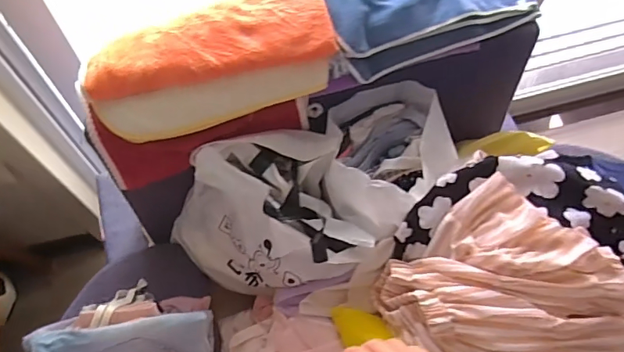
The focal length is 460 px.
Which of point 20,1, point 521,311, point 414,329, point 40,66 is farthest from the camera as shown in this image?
point 40,66

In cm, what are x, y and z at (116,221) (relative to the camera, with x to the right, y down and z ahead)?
(-42.1, 9.9, 95.8)

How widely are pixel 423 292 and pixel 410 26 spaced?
399mm

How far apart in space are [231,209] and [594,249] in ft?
1.68

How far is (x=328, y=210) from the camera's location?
77.3 cm

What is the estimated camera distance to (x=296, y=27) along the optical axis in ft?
2.31

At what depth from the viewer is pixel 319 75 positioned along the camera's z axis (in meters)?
0.73

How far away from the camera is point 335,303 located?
0.76 meters

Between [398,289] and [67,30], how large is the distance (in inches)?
28.97

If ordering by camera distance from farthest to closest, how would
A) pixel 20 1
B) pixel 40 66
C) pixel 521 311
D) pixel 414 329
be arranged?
pixel 40 66 → pixel 20 1 → pixel 414 329 → pixel 521 311

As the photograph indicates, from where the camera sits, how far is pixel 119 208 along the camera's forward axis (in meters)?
0.97

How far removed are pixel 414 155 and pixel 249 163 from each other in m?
0.27

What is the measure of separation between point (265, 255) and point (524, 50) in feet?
1.77

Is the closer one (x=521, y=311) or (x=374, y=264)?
(x=521, y=311)

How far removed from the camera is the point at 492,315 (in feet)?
2.07

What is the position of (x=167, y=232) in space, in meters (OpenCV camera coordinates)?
(-0.281, 0.111, 0.871)

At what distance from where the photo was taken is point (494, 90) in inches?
33.65

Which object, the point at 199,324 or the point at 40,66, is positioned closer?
the point at 199,324

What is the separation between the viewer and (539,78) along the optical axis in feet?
5.85

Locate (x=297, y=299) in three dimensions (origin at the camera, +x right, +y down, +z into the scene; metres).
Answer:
(-0.026, 0.208, 0.766)

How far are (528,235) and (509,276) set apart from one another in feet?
0.20

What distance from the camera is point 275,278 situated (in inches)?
30.50

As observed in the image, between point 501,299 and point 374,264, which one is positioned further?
point 374,264
